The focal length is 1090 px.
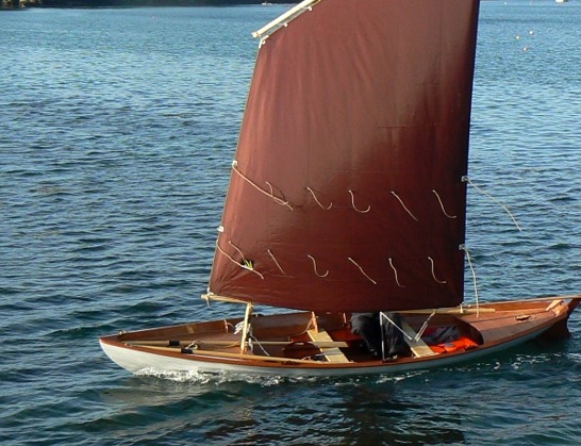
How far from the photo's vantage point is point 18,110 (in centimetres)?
7261

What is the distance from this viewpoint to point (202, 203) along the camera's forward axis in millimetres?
45938

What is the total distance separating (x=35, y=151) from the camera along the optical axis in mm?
57040

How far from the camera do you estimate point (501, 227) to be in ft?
137

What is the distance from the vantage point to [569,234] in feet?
132

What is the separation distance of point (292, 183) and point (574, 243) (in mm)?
16575

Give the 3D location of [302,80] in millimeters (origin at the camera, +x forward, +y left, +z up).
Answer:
(25269, -285, 3317)

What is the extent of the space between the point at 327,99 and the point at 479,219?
18893mm

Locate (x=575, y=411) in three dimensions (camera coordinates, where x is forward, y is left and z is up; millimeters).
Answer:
(25638, -6696, -4428)

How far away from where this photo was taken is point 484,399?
26.4 meters

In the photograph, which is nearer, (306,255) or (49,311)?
(306,255)

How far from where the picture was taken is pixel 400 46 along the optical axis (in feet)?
82.2

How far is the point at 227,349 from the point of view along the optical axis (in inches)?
1065

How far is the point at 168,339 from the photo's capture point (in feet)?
89.5

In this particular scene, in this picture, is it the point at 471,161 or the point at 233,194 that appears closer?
the point at 233,194

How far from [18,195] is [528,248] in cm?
2161

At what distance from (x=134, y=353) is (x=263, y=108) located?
6.63 meters

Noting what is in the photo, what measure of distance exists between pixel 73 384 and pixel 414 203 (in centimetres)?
946

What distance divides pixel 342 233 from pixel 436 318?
178 inches

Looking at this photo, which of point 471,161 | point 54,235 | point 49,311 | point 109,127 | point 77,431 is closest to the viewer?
point 77,431

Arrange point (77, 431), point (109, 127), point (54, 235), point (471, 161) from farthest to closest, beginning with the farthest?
point (109, 127), point (471, 161), point (54, 235), point (77, 431)

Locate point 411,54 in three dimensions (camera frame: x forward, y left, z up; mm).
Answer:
(25190, -2811, 3913)

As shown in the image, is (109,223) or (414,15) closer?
(414,15)
